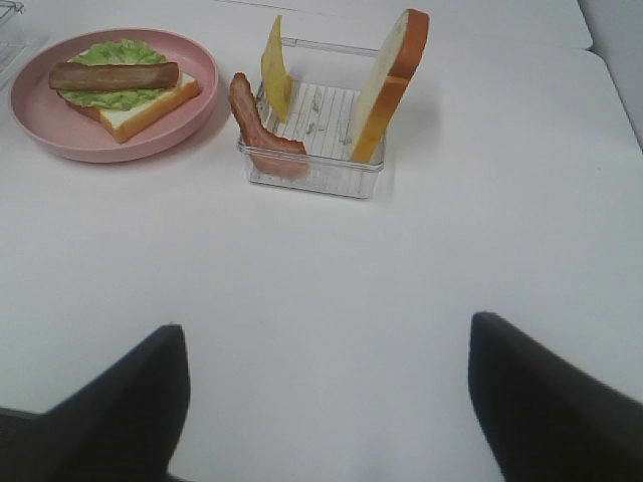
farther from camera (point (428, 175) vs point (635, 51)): point (635, 51)
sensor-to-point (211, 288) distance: 40 cm
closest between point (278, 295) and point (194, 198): point (278, 295)
